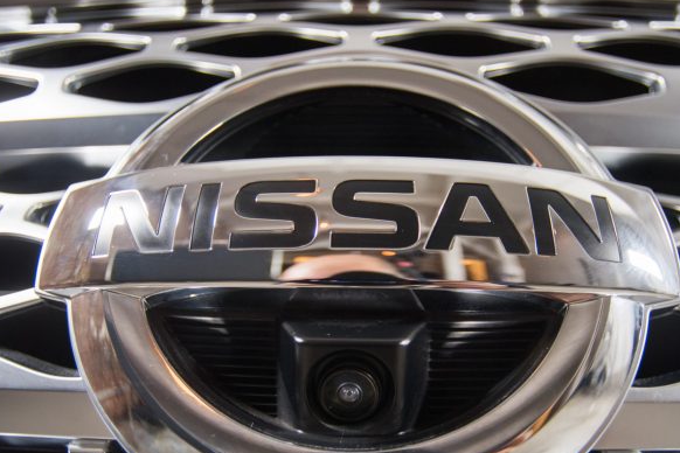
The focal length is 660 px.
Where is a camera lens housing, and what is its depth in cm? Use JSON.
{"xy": [348, 388], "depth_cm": 19.0}
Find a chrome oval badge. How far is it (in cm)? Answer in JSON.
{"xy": [360, 314], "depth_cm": 19.6}
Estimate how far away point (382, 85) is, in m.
0.24
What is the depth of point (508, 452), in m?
0.19
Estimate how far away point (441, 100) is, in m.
0.24
